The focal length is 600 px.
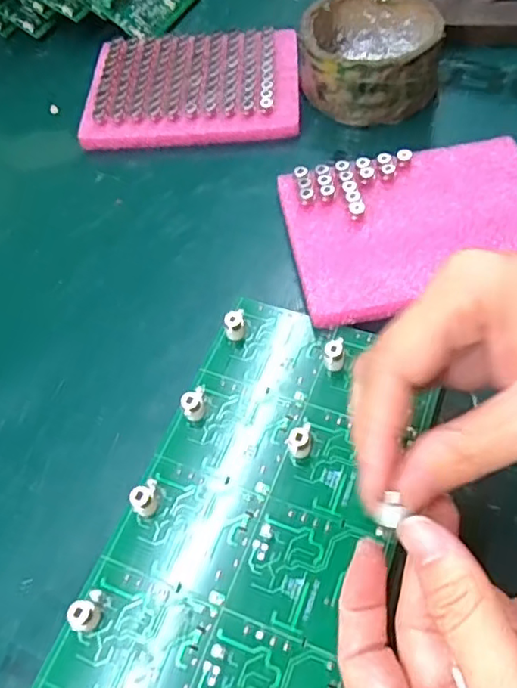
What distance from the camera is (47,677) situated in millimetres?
224

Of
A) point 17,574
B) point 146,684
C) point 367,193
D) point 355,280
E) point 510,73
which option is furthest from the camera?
point 510,73

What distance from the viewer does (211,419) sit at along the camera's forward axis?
27.4 centimetres

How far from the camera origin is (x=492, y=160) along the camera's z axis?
345 mm

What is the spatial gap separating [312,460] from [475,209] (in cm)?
16.5

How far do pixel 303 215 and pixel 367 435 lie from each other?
0.17 metres

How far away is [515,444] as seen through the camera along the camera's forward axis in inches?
7.24

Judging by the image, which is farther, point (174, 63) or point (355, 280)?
point (174, 63)

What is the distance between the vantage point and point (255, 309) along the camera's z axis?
1.005 feet

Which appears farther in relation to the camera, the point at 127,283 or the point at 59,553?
the point at 127,283

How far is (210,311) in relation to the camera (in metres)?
0.32

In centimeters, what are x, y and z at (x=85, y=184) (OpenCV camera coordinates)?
(-10.9, -10.0, 38.0)

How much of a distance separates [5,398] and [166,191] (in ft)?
0.51

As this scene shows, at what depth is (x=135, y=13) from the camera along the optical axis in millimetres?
446

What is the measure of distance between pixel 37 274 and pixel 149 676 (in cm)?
21.5

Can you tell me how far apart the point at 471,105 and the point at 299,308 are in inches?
7.77

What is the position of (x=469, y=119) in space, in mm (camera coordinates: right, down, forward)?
(137, -146, 382)

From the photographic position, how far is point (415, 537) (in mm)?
179

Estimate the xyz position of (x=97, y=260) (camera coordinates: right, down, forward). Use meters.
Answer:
(-0.090, -0.047, 0.340)

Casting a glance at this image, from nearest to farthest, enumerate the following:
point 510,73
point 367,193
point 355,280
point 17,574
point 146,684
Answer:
point 146,684 < point 17,574 < point 355,280 < point 367,193 < point 510,73

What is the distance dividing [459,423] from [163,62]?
33.8cm

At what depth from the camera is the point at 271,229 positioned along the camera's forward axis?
13.59 inches

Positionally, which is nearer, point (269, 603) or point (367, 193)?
point (269, 603)
